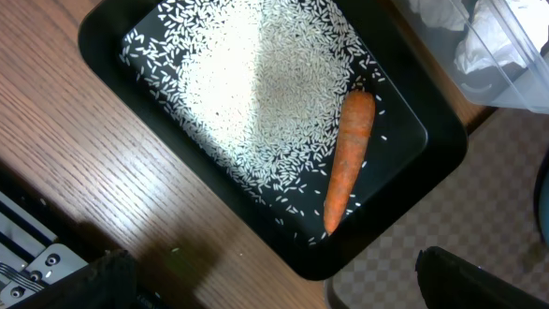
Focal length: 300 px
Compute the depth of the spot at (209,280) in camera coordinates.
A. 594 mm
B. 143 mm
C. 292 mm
C.
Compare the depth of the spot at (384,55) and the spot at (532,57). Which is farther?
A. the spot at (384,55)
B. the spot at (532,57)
A.
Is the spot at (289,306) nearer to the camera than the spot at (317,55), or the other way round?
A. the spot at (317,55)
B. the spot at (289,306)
A.
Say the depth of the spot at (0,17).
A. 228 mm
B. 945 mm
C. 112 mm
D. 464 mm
A.
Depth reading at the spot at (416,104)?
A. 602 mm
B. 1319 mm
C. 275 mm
C.
